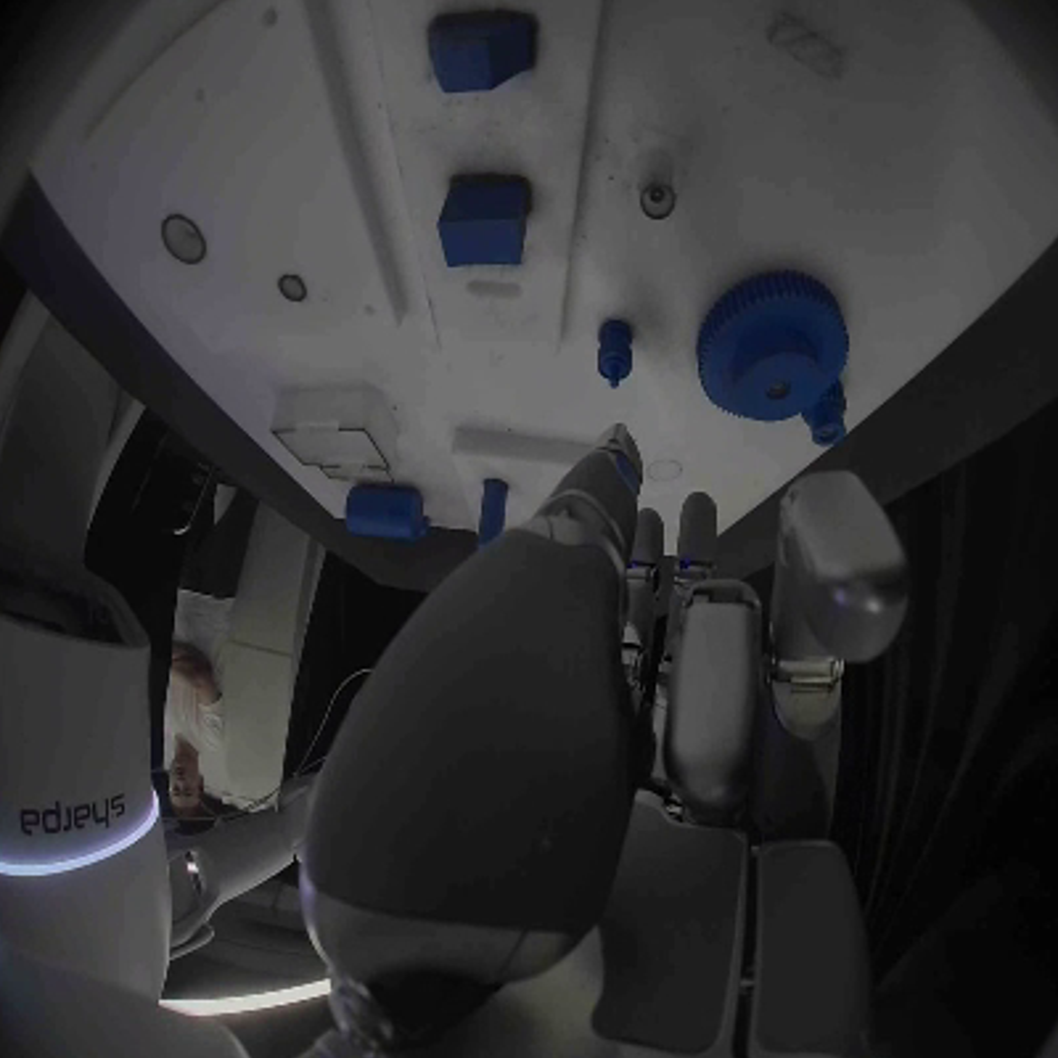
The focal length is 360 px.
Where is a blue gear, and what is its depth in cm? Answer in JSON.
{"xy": [771, 342], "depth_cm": 10.2}
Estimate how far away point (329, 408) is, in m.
0.17
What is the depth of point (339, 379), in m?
0.16
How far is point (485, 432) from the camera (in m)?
0.20
